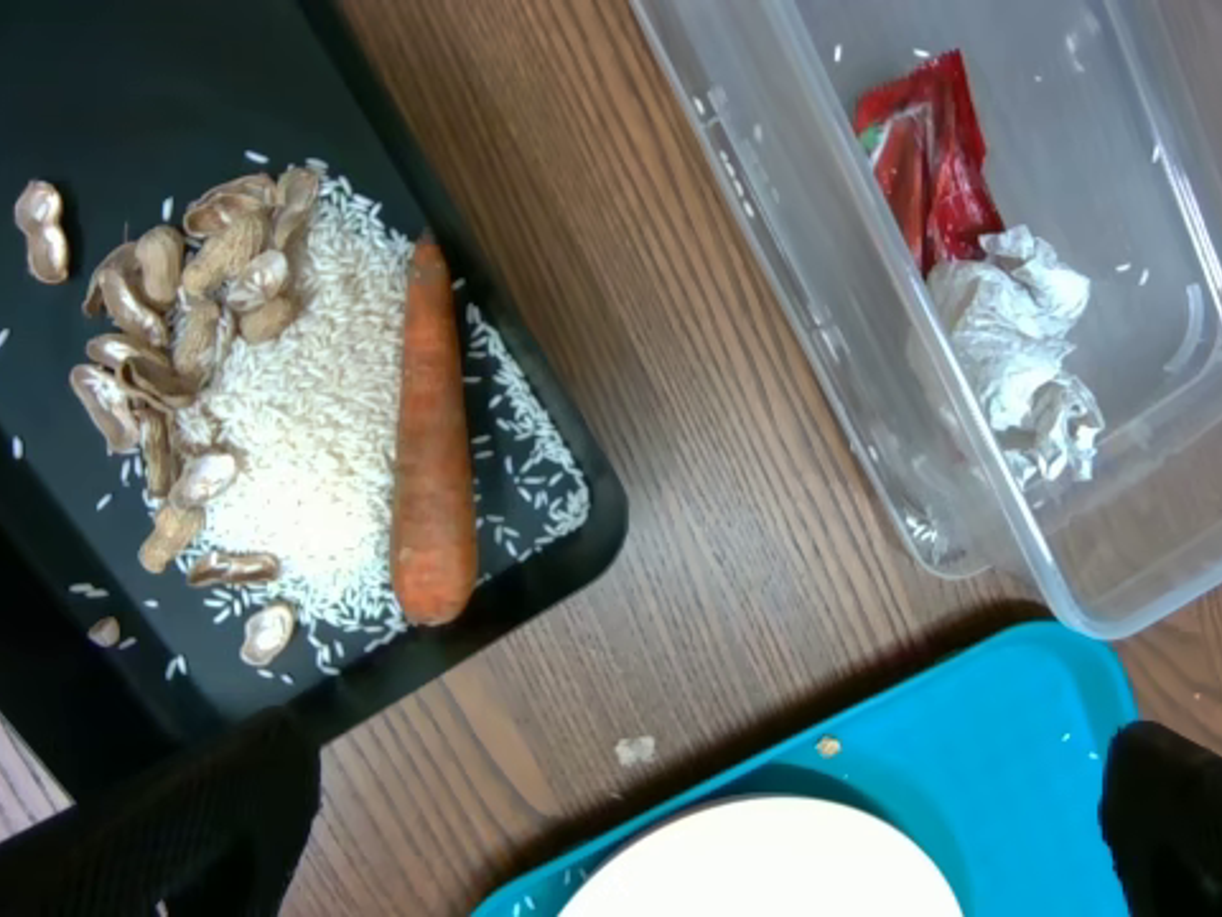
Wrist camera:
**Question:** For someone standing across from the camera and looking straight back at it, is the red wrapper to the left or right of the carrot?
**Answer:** Left.

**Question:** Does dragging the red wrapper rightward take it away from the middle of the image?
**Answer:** Yes.

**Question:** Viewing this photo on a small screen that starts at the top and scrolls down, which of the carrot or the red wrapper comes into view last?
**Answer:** The carrot.

